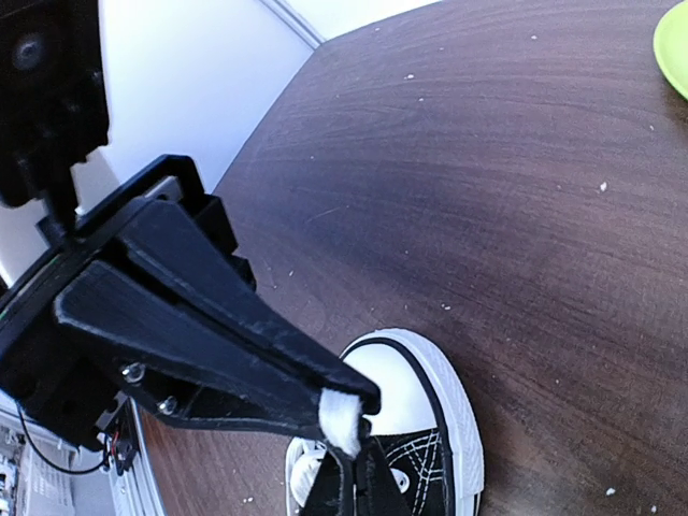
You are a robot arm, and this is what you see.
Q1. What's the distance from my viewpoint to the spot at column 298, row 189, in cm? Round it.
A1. Approximately 39 centimetres.

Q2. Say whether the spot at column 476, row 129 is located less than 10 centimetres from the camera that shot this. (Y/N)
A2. N.

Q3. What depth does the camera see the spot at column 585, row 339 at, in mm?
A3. Approximately 140 millimetres.

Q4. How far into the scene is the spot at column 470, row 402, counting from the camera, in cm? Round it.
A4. Approximately 16 centimetres.

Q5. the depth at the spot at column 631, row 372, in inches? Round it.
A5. Approximately 5 inches.

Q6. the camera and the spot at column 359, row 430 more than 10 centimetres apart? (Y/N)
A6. N.

